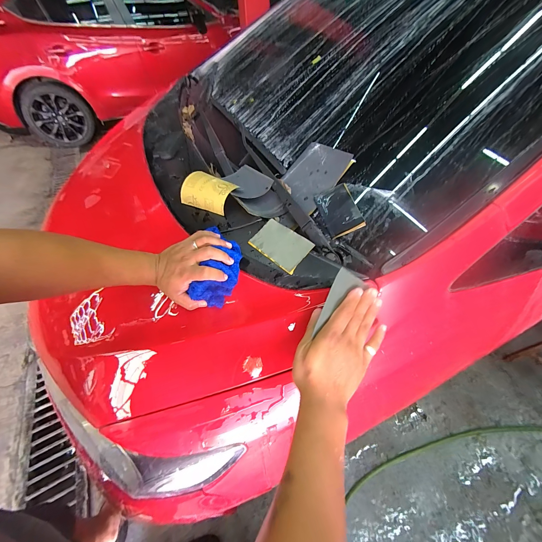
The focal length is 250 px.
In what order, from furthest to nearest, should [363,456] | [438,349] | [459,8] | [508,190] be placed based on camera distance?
[363,456], [459,8], [438,349], [508,190]

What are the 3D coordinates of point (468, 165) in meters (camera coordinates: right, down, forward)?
(0.352, -0.187, 0.441)

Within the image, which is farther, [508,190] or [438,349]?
[438,349]

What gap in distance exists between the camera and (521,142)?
418mm

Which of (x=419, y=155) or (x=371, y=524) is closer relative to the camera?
(x=419, y=155)

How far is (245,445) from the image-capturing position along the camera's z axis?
1.402ft

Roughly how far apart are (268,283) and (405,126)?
0.433 m

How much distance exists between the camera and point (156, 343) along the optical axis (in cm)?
45.8

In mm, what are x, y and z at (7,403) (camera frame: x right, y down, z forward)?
(-1360, 686, 1281)

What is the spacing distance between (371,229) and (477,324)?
0.286 meters

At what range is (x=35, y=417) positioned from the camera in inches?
48.38

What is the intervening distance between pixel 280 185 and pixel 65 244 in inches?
16.37

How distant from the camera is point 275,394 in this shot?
422 millimetres

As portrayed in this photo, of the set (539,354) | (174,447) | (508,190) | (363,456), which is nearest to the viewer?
(508,190)

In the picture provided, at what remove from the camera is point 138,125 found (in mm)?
1090

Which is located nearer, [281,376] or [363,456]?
[281,376]

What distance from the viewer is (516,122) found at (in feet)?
1.433

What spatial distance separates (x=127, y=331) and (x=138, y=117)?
1007 millimetres

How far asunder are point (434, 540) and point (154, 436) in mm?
1179

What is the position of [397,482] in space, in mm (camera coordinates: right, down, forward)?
(519, 866, 1018)

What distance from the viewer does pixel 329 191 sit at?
53.7cm

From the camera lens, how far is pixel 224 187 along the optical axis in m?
0.549

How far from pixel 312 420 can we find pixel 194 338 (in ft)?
0.786
